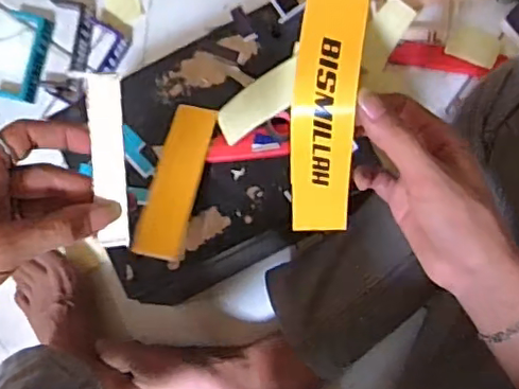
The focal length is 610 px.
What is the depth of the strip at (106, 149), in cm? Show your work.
Edges: (102, 74), (113, 247)
True size ≈ 10.7 cm
Size in pixels = √((113 − 102)² + (247 − 74)²) = 173 px
Distance from the camera = focal length × true size / size in pixels = 610 × 10.7 / 173 = 37.7 cm
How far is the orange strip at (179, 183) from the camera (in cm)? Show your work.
Edges: (194, 106), (154, 258)
True size ≈ 15.0 cm
Size in pixels = √((194 − 154)² + (258 − 106)²) = 157 px
Distance from the camera = focal length × true size / size in pixels = 610 × 15.0 / 157 = 58.3 cm
